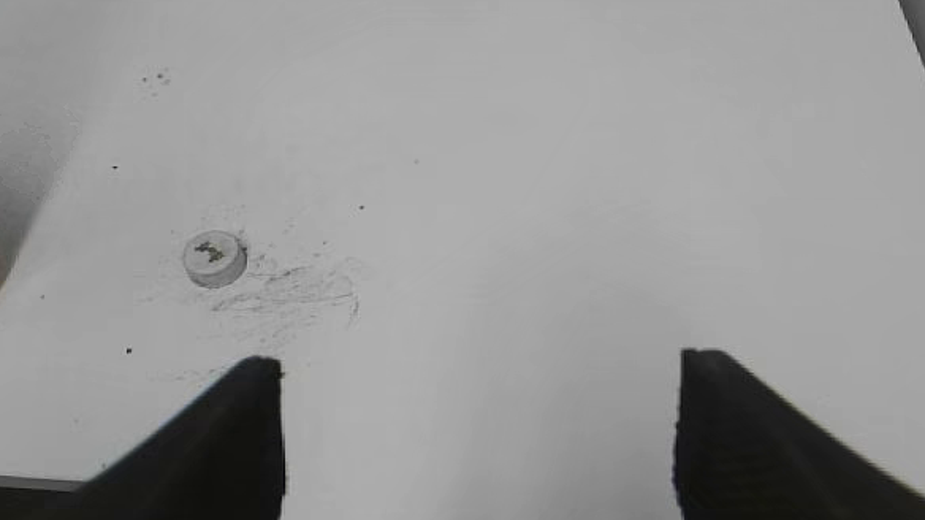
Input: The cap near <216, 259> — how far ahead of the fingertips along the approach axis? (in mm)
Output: 268 millimetres.
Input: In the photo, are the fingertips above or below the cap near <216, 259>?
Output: Below.
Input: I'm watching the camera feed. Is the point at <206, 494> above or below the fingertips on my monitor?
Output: Below.
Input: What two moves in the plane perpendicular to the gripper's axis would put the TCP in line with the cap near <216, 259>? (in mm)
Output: 134 millimetres left; 96 millimetres down.
